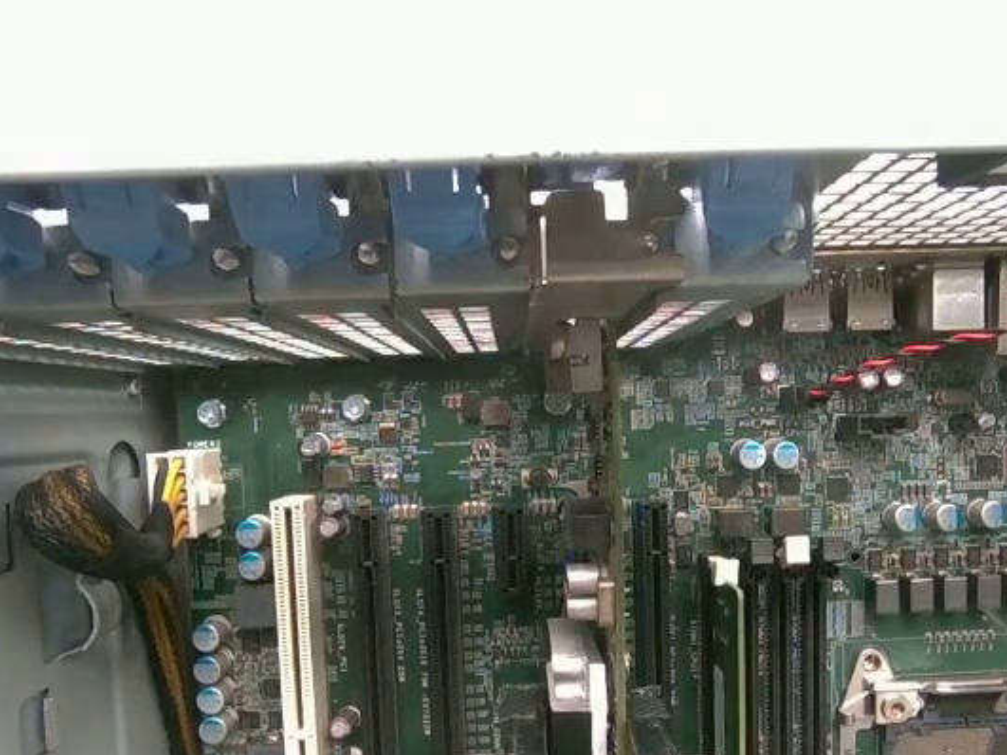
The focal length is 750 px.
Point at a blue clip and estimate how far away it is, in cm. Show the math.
Location: (442, 207)
Opposite edges: (393, 213), (484, 207)
Span in pixels = √((484 - 393)² + (213 - 207)²) = 91 px
Actual span ≈ 1.2 cm
Distance from the camera = focal length · actual span / span in pixels = 750 · 1.2 / 91 = 9.9 cm
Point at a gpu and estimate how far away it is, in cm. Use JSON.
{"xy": [579, 706], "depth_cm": 13.6}
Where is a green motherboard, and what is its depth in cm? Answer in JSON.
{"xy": [429, 475], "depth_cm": 21.9}
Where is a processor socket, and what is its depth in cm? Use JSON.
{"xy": [962, 742], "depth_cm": 22.6}
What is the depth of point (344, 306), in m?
0.12
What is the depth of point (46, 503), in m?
0.15
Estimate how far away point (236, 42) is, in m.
0.07
